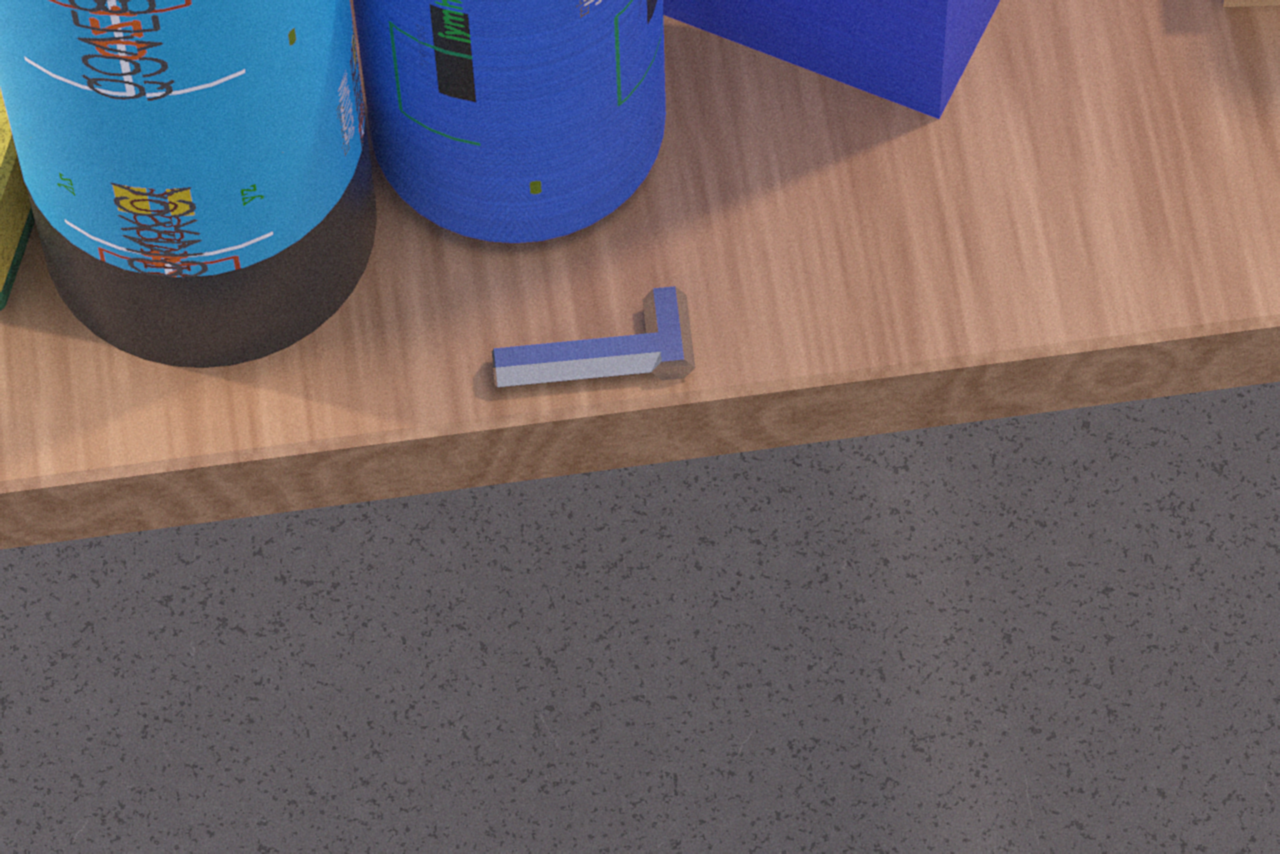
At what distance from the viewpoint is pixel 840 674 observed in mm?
1803

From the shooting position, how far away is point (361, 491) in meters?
1.039

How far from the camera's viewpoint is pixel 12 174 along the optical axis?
1021 millimetres

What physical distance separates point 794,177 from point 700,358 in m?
0.052

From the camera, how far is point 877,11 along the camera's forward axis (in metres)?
1.030

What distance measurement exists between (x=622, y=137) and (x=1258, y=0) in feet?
0.521

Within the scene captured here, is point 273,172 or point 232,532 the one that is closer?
point 273,172

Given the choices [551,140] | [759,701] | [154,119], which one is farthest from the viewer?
[759,701]

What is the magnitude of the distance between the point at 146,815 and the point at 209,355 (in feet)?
2.555

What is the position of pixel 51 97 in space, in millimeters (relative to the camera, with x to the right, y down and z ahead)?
(-120, -67, 943)

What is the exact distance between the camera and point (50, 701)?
5.917ft

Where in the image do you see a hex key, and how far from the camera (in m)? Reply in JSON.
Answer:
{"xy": [609, 353], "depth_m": 1.019}

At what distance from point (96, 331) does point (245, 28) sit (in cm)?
13.2

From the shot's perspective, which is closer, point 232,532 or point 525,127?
point 525,127

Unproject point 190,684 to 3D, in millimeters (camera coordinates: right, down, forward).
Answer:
(-176, 101, 1806)

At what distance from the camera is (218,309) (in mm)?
1007

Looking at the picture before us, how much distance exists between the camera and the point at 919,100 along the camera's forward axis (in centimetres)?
105.4

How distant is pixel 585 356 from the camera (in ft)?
3.342
